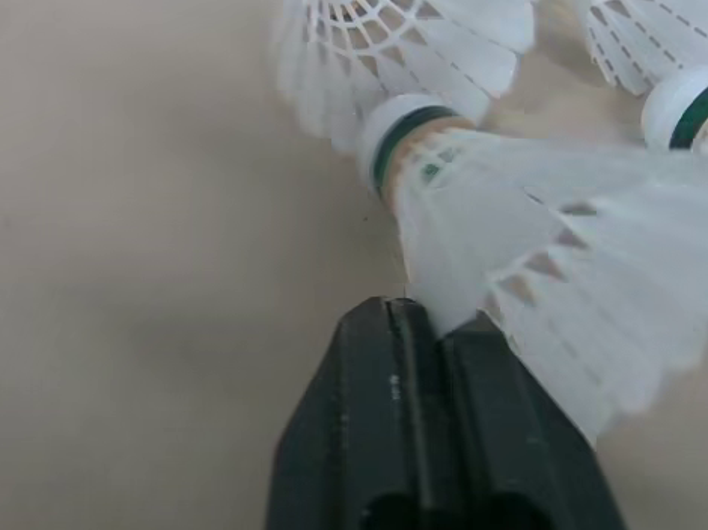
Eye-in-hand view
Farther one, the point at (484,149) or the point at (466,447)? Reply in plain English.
That's the point at (484,149).
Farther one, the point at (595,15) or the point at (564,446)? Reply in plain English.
That's the point at (595,15).
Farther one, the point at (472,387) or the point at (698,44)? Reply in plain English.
That's the point at (698,44).
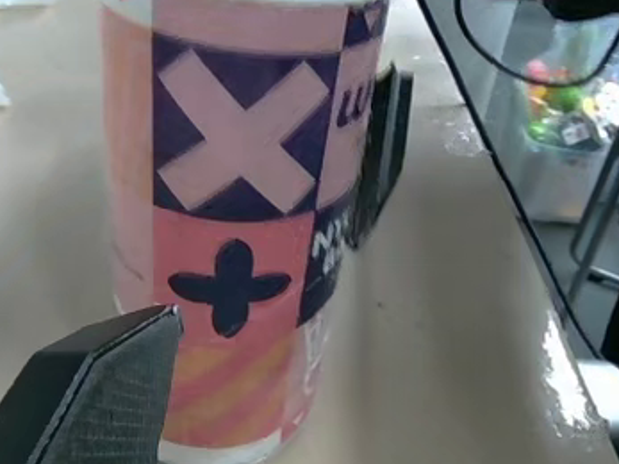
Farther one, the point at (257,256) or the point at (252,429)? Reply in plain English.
That's the point at (252,429).
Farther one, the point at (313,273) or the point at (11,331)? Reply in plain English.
That's the point at (11,331).
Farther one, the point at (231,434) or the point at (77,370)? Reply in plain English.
That's the point at (231,434).
